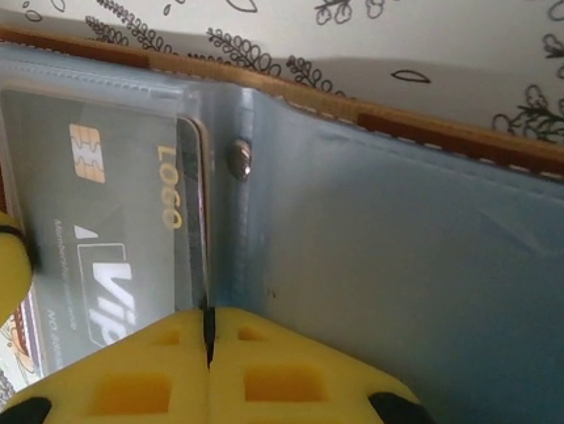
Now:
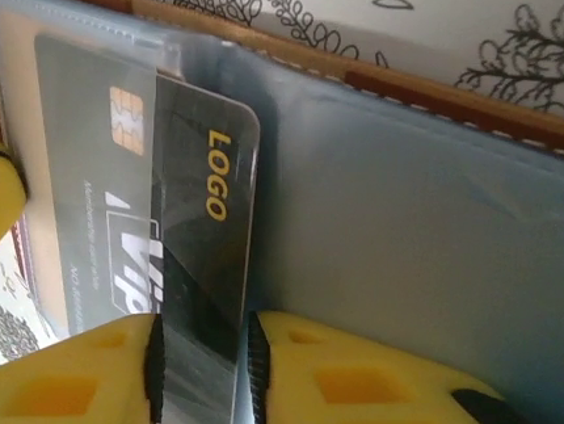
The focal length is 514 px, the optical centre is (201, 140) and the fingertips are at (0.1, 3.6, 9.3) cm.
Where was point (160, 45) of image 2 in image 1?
[179, 95]
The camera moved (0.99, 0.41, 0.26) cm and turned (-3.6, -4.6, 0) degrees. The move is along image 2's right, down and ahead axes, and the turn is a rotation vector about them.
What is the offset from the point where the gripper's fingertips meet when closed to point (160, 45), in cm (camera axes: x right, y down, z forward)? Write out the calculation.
Match in image 1: (179, 95)
Lens distortion: small
With the camera's turn undone = (179, 95) rotated by (3.6, 4.6, 0) degrees = (220, 62)
Shift in x = 220 − 160 = 60 px
Pixels from centre = 220 − 201 = 19 px
Depth = (focal length × move right − pixels from centre × move ahead) ÷ shift = (514 × 0.99 − 19 × 0.26) ÷ 60 = (508.86 − 4.94) ÷ 60 = 503.92 ÷ 60 = 8.4 cm
Right of the camera = (x − centre x) × depth ÷ focal length = (160 − 201) × 8.4 ÷ 514 = -0.7 cm
Down from the camera = (y − centre y) × depth ÷ focal length = (45 − 140) × 8.4 ÷ 514 = -1.6 cm
From the fingertips = (right, down, depth) − fingertips = (-0.7, -1.6, 8.4) − (0.1, 3.6, 9.3) = (-0.8, -5.2, -0.9) cm
If I closed now, would that point be between the fingertips? no
